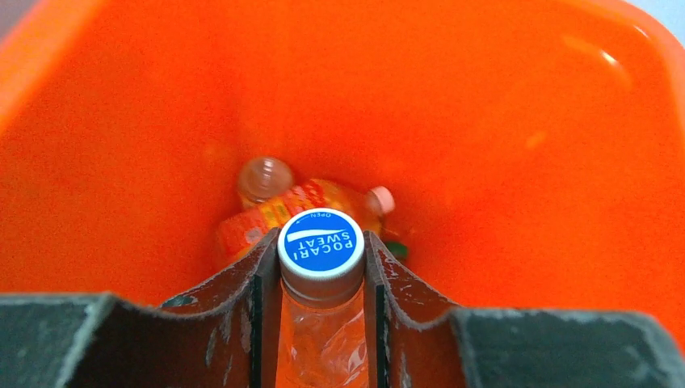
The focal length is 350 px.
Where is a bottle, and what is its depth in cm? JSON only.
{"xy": [265, 178], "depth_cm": 39.2}
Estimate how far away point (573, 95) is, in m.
0.231
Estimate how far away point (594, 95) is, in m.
0.222
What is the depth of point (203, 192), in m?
0.301
